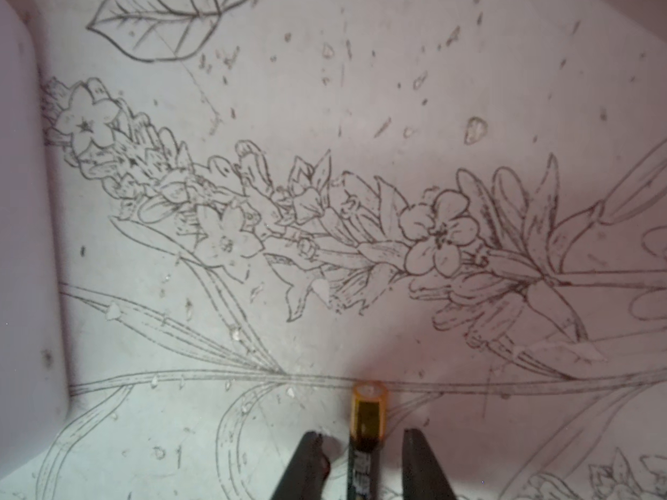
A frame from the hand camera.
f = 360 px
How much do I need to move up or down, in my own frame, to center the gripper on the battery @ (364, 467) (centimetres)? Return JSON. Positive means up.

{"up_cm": -0.9}

